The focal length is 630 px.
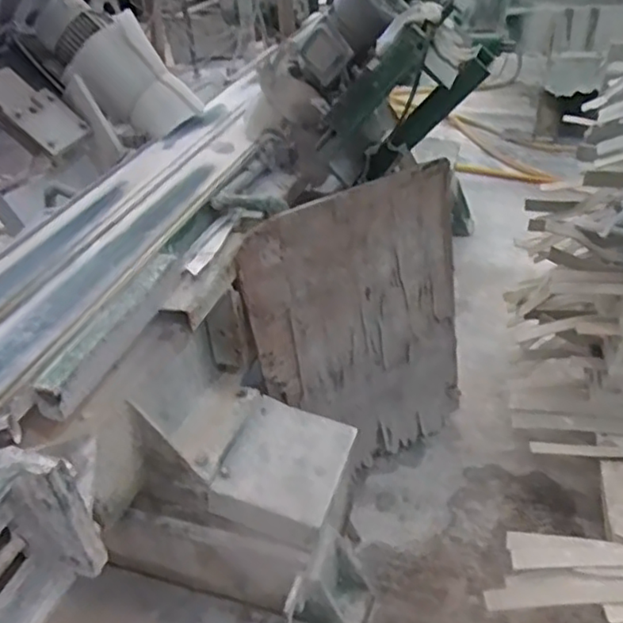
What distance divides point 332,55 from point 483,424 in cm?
107.1

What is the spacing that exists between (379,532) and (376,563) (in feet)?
0.298

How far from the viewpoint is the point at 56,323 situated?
1043 millimetres

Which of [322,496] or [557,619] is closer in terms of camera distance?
[322,496]

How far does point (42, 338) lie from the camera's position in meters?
1.017

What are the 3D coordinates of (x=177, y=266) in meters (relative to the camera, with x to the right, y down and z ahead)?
(-0.258, -0.086, 1.210)

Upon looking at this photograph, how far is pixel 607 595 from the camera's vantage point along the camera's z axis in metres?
1.081

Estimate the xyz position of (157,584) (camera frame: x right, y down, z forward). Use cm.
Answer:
(-34.4, 61.0, 140.1)

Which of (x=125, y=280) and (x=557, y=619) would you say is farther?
(x=557, y=619)

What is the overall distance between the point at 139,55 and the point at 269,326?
40.07 inches

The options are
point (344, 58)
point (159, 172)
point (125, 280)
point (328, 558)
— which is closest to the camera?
point (125, 280)

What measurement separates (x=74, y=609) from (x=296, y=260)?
35.82 inches

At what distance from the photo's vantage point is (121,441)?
1105mm

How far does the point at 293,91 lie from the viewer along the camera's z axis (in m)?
1.572

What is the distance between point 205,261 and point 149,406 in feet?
0.978

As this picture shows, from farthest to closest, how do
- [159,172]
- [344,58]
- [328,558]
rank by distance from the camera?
[159,172], [344,58], [328,558]

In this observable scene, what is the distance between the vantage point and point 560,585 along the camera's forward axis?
1118mm

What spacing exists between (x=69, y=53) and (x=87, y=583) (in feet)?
4.551

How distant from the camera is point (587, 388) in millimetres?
1482

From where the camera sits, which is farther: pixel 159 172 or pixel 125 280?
pixel 159 172

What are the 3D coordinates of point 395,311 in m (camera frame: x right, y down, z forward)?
(0.206, 0.001, 1.545)

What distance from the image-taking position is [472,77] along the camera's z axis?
1.285 metres

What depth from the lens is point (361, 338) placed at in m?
1.517
